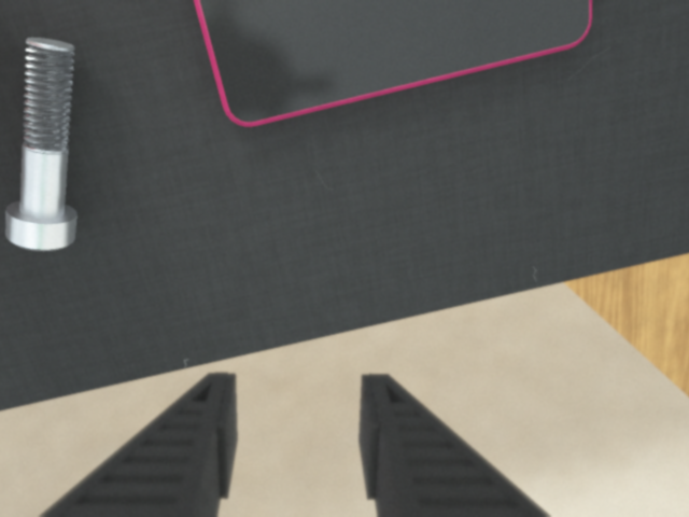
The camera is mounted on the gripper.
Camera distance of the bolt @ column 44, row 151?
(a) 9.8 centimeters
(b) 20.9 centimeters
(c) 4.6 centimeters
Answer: (b) 20.9 centimeters
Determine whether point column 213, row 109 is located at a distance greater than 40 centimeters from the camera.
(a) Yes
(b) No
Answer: (b) No
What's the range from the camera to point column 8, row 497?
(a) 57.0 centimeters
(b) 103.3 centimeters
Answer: (a) 57.0 centimeters
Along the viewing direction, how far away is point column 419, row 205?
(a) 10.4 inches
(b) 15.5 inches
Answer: (a) 10.4 inches
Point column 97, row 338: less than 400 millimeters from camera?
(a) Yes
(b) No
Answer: (a) Yes
